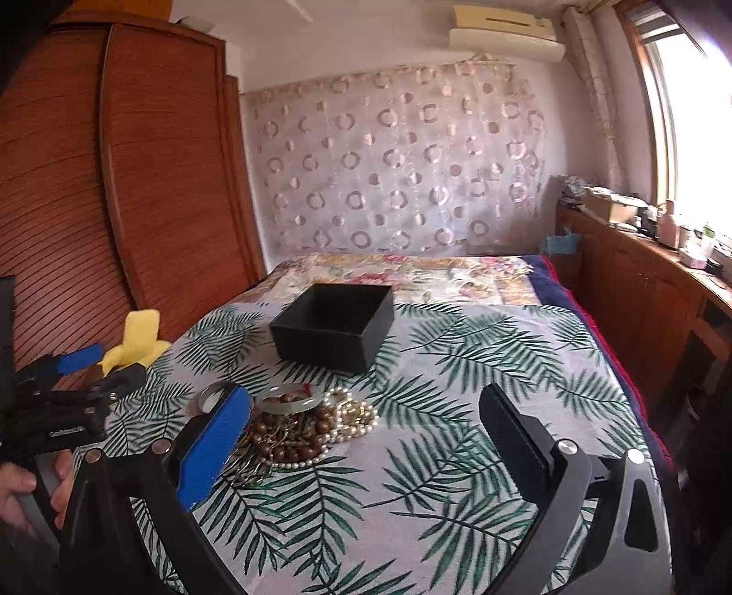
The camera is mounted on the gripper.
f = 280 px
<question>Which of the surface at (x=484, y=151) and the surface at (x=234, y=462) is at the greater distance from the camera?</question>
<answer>surface at (x=484, y=151)</answer>
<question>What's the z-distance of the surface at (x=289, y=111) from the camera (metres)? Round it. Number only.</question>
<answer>1.8</answer>
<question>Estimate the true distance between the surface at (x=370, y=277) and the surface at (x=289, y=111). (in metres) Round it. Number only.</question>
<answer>1.6</answer>
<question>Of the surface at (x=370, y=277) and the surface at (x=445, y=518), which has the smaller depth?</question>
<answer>surface at (x=445, y=518)</answer>
